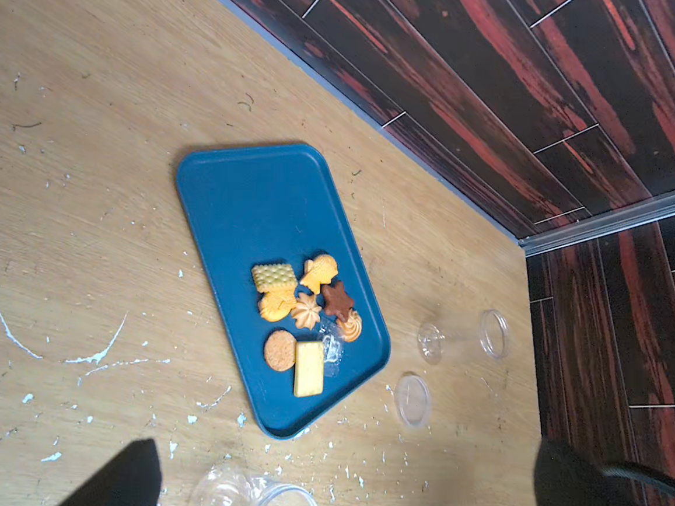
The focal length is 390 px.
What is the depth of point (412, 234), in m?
0.679
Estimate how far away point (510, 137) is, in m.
0.715
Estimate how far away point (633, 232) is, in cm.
81.1
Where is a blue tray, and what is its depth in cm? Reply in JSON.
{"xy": [262, 205], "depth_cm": 48.5}
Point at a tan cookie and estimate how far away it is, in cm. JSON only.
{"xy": [282, 341], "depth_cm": 44.0}
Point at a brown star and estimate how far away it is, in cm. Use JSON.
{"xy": [336, 300], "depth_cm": 49.7}
